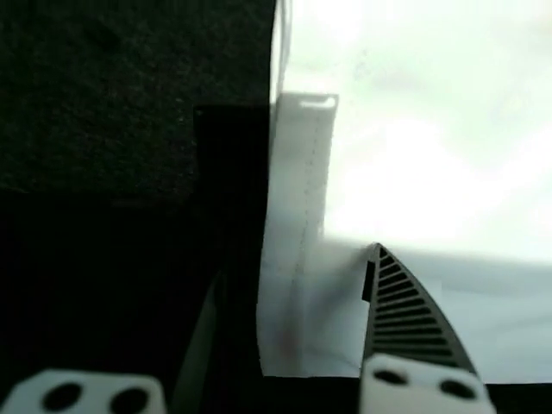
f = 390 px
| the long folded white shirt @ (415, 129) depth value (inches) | 4.7 |
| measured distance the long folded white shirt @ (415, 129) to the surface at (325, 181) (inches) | 1.2 |
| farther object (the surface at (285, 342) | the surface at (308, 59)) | surface at (285, 342) |
